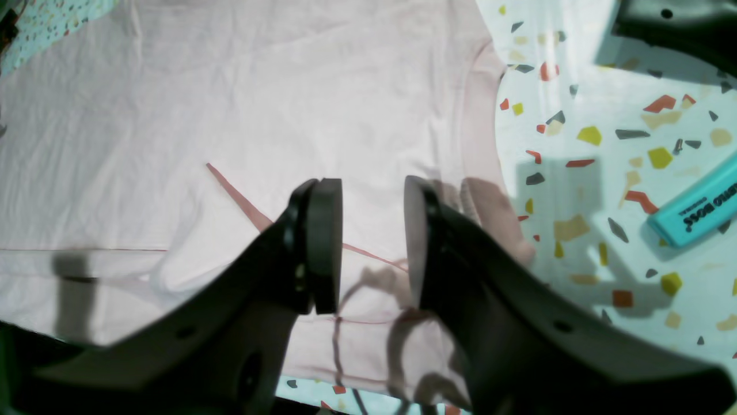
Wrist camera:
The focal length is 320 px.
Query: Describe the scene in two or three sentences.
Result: A pale pinkish-white piece of fabric with reddish seams is spread over a white surface with a colourful terrazzo-like speckle. A teal marker lies at the right edge, and a dark object is partly in view at the top right. Two black gripper fingers reach in from the bottom, over the fabric.
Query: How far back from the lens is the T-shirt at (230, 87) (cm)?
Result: 29.4 cm
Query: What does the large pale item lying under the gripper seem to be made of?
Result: It seems to be made of a soft, thin woven or knitted cloth.
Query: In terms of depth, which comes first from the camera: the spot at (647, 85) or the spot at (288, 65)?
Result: the spot at (647, 85)
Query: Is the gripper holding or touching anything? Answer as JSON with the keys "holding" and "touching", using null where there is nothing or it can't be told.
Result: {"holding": null, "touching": null}
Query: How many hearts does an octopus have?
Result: An octopus has three hearts.
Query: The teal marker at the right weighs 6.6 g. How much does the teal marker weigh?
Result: The teal marker weighs 6.6 g.
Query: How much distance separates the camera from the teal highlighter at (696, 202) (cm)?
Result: 17.5 cm
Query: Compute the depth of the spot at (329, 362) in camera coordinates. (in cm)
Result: 23.0 cm
